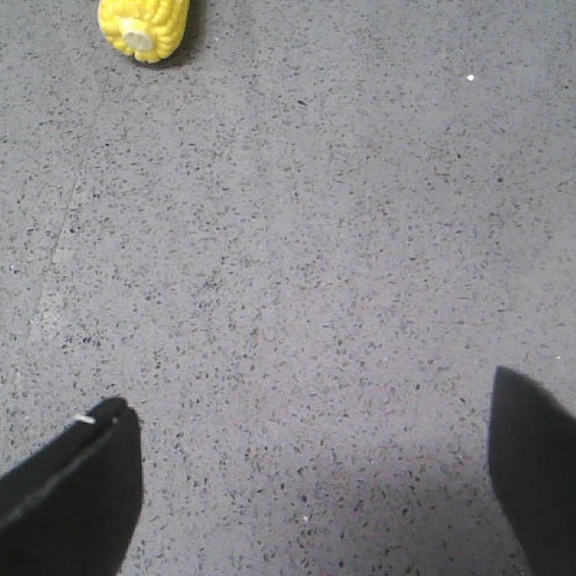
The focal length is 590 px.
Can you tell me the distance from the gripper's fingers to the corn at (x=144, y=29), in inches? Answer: 12.2 in
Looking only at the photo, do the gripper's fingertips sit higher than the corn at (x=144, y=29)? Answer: no
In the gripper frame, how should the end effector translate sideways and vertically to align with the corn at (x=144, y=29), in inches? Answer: left 4.0 in, then up 3.3 in
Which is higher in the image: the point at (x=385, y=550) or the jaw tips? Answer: the jaw tips
